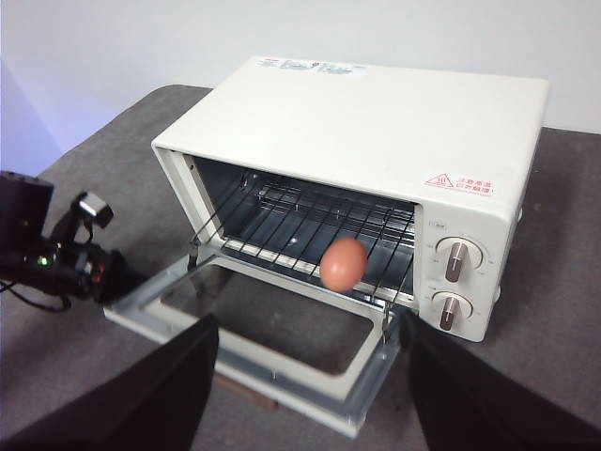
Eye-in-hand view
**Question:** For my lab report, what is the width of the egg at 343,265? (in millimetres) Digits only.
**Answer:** 45

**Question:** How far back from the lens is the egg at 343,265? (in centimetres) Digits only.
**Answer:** 42.3

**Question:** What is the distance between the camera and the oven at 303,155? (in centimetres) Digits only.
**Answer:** 39.1

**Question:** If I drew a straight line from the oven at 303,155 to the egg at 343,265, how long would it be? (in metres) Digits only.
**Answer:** 0.116

